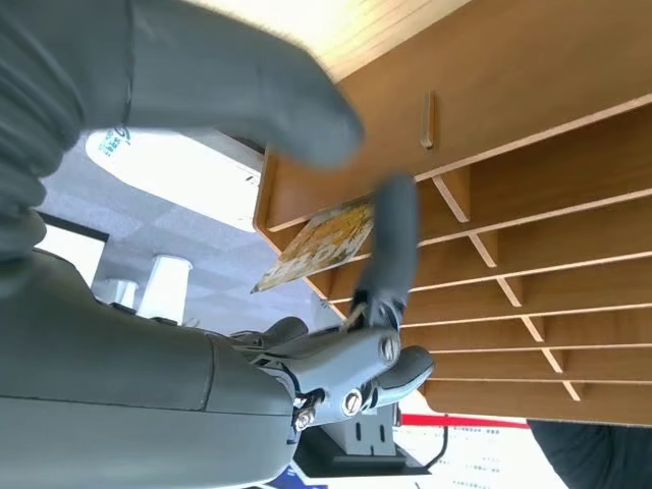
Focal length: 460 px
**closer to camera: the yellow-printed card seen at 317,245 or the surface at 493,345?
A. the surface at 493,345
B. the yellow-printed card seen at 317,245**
B.

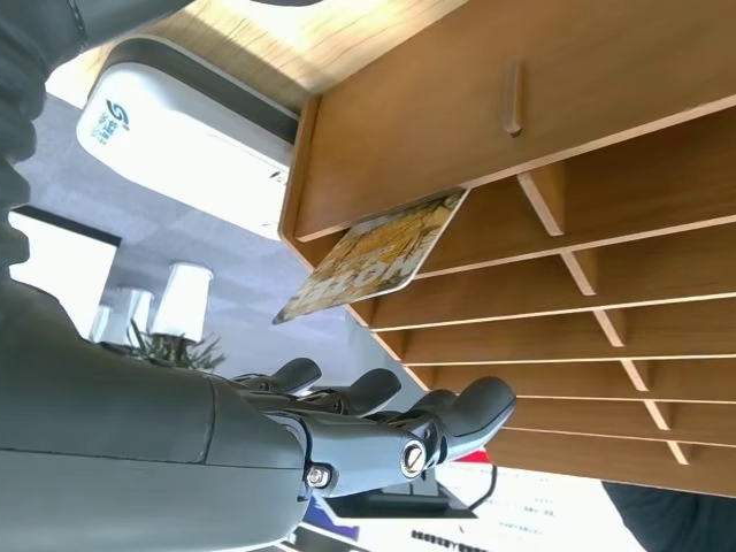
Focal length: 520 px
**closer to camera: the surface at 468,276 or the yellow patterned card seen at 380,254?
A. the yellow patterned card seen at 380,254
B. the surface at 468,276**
A.

